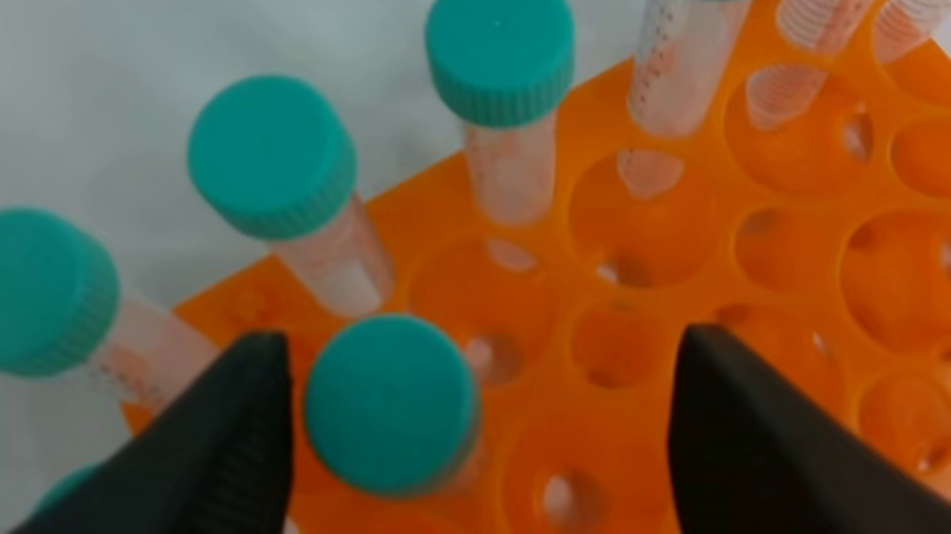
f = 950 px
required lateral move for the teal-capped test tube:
left
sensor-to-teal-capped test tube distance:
10.5 cm
